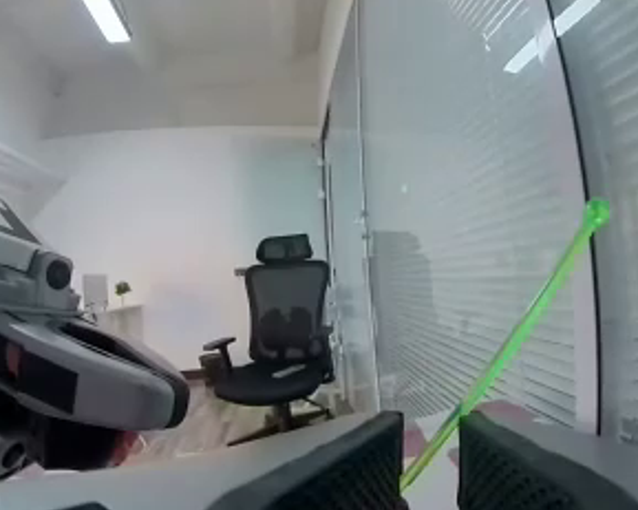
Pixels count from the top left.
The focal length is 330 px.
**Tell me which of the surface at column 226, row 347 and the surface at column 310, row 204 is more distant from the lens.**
the surface at column 310, row 204

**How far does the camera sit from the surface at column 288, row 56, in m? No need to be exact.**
3.6m

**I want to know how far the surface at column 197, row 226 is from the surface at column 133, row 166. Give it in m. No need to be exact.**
0.9m

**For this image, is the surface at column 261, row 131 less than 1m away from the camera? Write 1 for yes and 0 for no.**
0

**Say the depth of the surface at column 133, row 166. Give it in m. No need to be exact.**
3.3m

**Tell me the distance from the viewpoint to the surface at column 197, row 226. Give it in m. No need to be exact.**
3.3m

